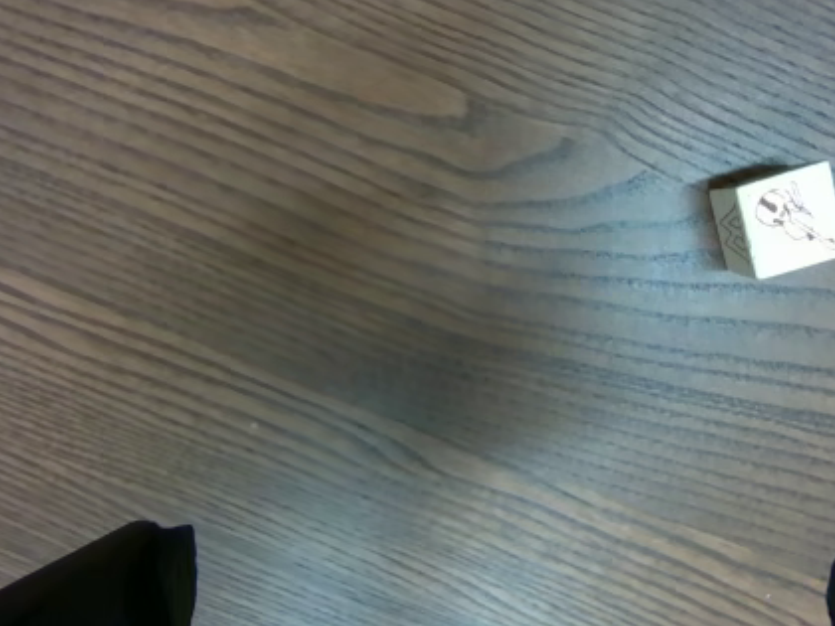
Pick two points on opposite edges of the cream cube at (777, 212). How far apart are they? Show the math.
True span ≈ 3.2 cm
Endpoints: (767, 174), (792, 270)
Span in pixels = √((792 - 767)² + (270 - 174)²) = 99 px
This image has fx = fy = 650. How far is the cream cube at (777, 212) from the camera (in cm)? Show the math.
Depth = focal length · true span / span in pixels = 650 · 3.2 / 99 = 21.0 cm
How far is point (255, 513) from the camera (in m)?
0.26
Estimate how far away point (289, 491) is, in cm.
25.7
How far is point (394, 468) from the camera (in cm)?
25.4
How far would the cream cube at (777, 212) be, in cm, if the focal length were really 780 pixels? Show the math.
Depth = focal length · true span / span in pixels = 780 · 3.2 / 99 = 25.2 cm
